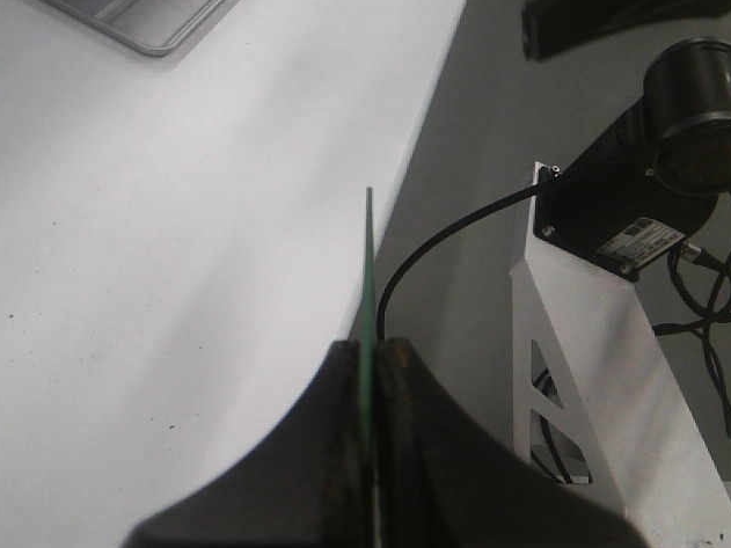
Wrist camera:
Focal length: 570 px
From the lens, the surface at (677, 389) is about 42 cm away.
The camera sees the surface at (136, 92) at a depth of 36 cm.
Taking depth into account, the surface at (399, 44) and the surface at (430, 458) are 49 cm apart.
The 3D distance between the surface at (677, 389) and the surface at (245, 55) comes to 40 cm.
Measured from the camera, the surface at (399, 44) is 50 cm away.
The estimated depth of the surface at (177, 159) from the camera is 35 cm.
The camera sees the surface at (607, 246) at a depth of 43 cm.
